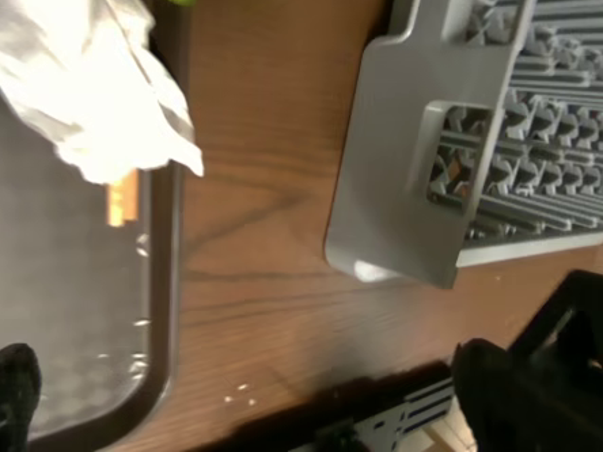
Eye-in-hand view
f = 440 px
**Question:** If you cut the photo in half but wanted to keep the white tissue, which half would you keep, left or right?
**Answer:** left

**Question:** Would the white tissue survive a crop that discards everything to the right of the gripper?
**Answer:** yes

